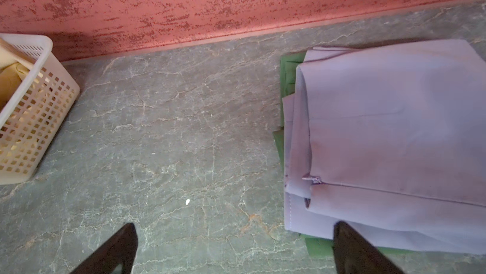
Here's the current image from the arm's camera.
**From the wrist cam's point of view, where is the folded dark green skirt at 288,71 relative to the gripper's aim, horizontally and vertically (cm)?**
8.4 to the right and 1.7 up

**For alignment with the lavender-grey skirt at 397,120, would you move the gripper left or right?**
right

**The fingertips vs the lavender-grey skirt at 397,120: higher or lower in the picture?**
lower

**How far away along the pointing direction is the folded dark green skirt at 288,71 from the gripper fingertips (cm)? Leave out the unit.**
24.2

